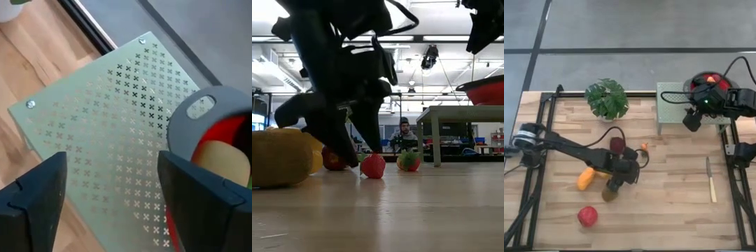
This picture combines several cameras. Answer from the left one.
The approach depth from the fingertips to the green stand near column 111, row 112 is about 0.154 m.
